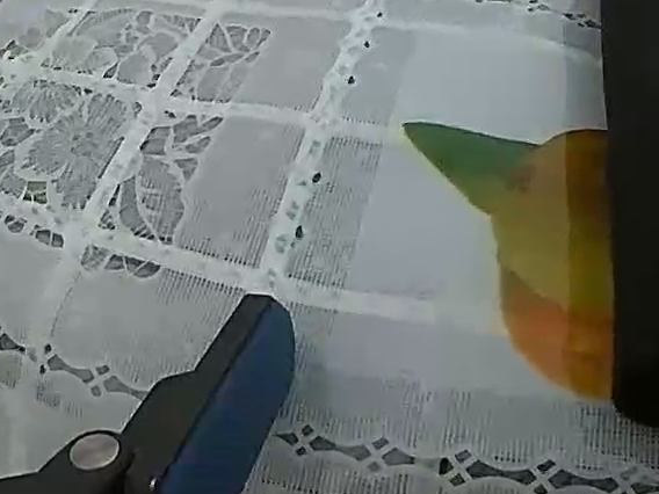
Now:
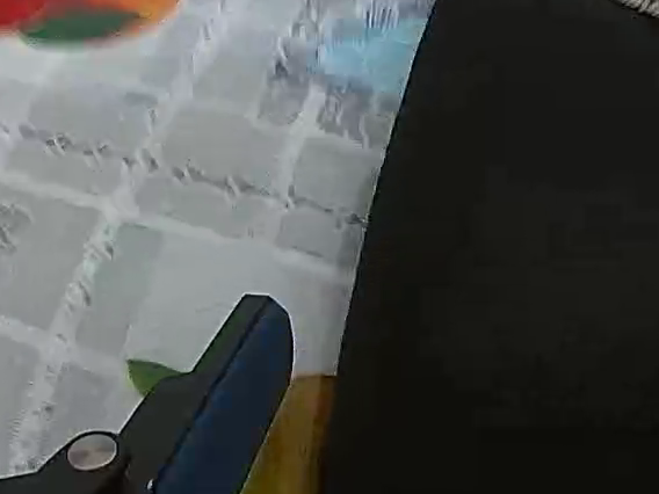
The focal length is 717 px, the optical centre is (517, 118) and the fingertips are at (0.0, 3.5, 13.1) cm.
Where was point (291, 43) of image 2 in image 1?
out of view
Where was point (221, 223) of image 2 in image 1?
[472, 21]
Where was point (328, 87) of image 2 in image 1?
out of view
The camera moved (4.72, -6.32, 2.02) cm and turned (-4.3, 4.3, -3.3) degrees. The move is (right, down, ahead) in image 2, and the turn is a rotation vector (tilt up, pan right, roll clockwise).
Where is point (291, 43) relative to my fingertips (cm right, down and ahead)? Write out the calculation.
Match in image 1: out of view, so can't triangulate
Depth by eye ≈ 20.5 cm
Right of the camera ≈ -6.7 cm
Down from the camera ≈ -2.2 cm
Offset = (right, down, depth) − fingertips = (-6.7, -2.2, 20.5) − (0.0, 3.5, 13.1) = (-6.7, -5.7, 7.4) cm
Between the fingers? no
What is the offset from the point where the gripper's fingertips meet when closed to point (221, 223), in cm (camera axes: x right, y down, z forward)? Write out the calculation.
Match in image 1: (472, 21)
Lens distortion: large, but it has little effect on this depth
Without the rotation = (472, 21) rotated by (4.3, -4.3, 3.3) degrees = (424, -39)
Parallax in y = -39 − 223 = -262 px
Pixels from centre = -39 − 118 = -157 px
Depth = (focal length × move down − pixels from centre × move ahead) / parallax = (717 × (-6.32) − (-157) × 2.02) / (-262) = (-4531.44 − (-317.14)) / (-262) = -4214.3 / (-262) = 16.1 cm
Right of the camera ≈ -7.2 cm
Down from the camera ≈ 2.5 cm
Offset = (right, down, depth) − fingertips = (-7.2, 2.5, 16.1) − (0.0, 3.5, 13.1) = (-7.2, -1.0, 3.0) cm
Between the fingers? no
